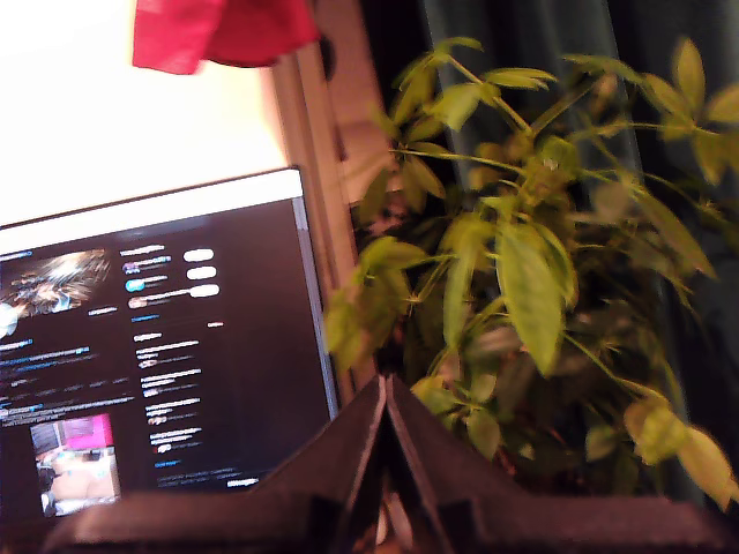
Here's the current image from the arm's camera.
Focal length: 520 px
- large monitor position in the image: <163, 347>
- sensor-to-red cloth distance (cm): 53.9
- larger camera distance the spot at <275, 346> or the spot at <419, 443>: spot at <275, 346>
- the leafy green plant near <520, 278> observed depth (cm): 40.5
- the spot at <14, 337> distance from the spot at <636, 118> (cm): 68.1
